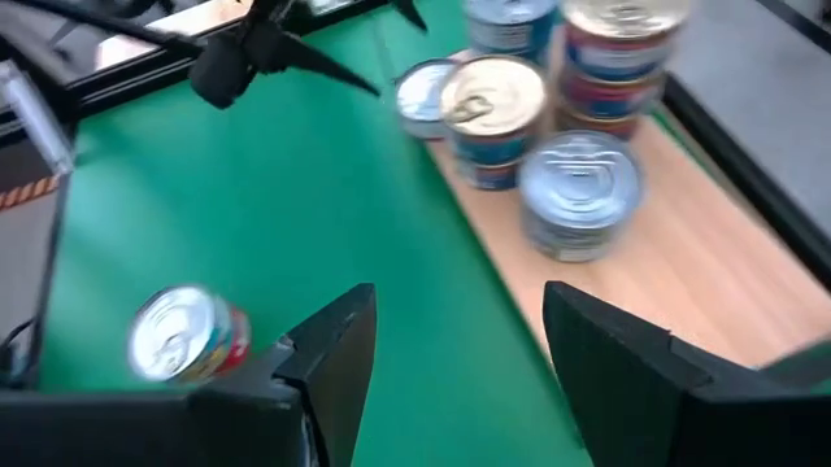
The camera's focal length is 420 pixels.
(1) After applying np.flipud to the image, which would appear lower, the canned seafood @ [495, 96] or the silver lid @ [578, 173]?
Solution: the canned seafood
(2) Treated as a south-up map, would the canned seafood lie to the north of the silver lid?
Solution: no
